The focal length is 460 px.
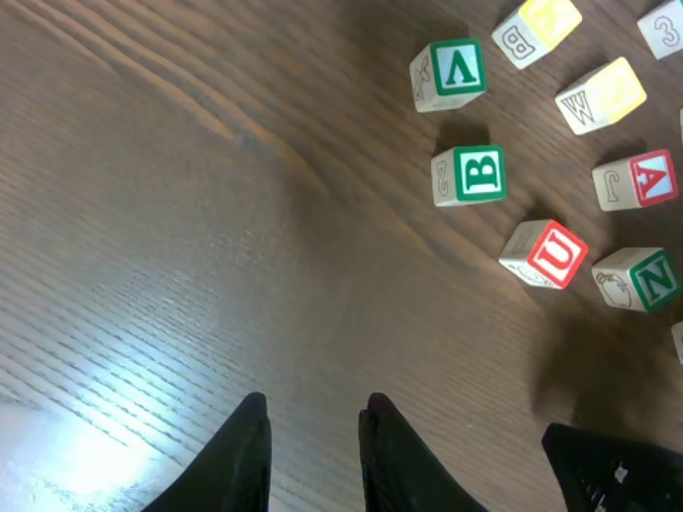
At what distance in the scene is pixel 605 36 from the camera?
313 mm

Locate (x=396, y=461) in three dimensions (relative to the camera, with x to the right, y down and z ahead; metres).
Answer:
(0.008, 0.030, 0.068)

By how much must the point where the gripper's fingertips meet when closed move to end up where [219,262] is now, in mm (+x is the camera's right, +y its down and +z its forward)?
(-63, -30, 165)

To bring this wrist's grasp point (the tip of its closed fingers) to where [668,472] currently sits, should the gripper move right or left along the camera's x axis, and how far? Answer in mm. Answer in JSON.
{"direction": "right", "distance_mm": 142}

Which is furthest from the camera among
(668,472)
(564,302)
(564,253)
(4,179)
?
(564,302)

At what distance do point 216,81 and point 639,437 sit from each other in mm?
357

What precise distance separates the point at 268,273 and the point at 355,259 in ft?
0.17

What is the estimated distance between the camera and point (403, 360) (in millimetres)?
285

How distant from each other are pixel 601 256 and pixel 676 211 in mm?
66

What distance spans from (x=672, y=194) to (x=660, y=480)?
17.1cm

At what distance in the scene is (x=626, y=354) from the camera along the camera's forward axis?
31.9 cm

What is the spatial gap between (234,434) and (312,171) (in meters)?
0.21

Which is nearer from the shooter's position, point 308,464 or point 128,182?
point 128,182

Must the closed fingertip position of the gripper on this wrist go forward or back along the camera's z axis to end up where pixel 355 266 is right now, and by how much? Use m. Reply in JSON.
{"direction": "forward", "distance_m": 0.183}

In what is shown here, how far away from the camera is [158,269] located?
253 millimetres

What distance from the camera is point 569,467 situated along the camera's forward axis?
0.833ft

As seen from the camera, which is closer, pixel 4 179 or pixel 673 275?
pixel 4 179

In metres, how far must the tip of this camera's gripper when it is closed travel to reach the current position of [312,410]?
0.19

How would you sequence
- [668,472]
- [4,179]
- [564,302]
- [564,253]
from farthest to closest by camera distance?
[564,302] > [564,253] > [4,179] > [668,472]

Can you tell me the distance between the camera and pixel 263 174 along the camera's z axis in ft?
0.87

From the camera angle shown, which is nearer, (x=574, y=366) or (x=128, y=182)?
(x=128, y=182)

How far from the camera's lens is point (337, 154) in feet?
0.90

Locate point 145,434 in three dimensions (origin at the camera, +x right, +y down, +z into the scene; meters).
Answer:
(-0.111, 0.101, 0.253)

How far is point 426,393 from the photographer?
0.29 meters

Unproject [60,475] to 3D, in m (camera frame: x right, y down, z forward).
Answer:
(-0.155, 0.121, 0.243)

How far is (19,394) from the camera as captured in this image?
238 mm

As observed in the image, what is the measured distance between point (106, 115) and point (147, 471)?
0.658ft
